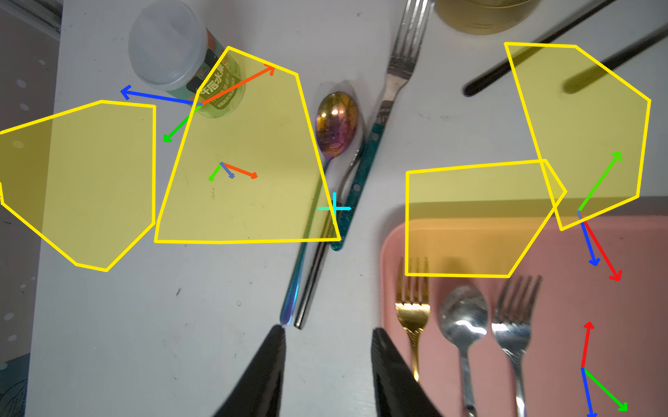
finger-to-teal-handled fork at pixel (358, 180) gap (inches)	5.5
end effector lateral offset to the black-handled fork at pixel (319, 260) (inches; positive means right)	-0.4
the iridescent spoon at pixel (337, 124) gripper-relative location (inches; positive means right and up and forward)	(+0.2, +2.1, +6.0)
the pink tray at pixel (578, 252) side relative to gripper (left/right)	right
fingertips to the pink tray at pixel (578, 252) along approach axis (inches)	3.3
